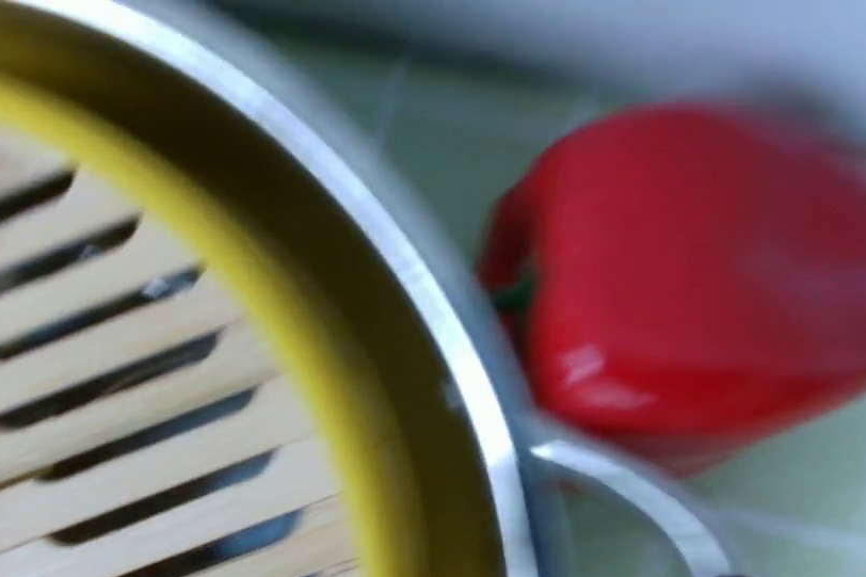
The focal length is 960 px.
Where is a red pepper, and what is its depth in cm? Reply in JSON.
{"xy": [692, 241], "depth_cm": 15.7}
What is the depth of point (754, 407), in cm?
15.4
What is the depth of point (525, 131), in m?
0.227
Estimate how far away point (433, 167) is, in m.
0.228
